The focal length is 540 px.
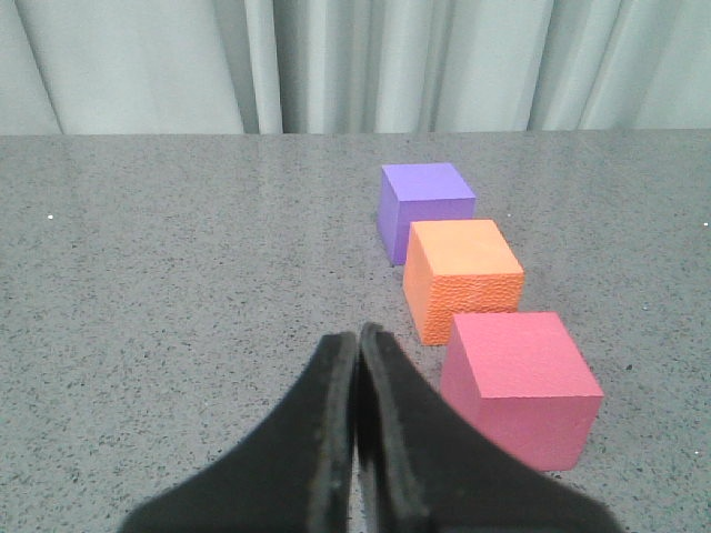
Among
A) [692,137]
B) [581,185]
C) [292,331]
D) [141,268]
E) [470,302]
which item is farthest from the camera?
[692,137]

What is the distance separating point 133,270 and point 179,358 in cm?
10.6

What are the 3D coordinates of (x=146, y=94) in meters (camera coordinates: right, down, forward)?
(-0.231, -0.162, 0.604)

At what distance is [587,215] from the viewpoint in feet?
1.69

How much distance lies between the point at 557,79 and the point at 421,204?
1.218ft

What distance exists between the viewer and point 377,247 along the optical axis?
457mm

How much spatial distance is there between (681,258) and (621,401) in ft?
0.63

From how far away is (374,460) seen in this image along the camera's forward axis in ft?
0.28

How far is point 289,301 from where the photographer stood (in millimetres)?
393

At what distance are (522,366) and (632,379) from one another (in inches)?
4.77

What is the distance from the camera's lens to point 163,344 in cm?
35.2

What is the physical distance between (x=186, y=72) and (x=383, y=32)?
22.3 cm

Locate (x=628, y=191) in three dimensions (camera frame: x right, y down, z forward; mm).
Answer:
(278, -51, 561)

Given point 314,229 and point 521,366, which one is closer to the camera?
point 521,366

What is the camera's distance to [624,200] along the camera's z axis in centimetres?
54.4

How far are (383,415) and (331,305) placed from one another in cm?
30.9

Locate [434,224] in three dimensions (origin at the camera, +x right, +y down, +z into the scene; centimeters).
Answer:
(5.4, -1.2, 37.6)

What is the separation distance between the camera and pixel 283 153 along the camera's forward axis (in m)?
0.60

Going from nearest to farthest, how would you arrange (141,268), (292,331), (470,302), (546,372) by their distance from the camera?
1. (546,372)
2. (470,302)
3. (292,331)
4. (141,268)

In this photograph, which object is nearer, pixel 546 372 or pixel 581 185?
pixel 546 372

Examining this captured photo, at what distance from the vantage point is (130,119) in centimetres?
61.7

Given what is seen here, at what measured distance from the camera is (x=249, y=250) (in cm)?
44.5

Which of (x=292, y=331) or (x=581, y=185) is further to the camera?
(x=581, y=185)
